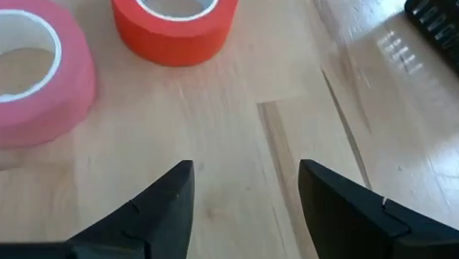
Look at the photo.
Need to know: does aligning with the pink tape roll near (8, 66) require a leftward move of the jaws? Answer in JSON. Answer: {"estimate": true}
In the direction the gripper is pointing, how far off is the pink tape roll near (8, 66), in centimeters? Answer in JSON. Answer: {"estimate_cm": 4.8}
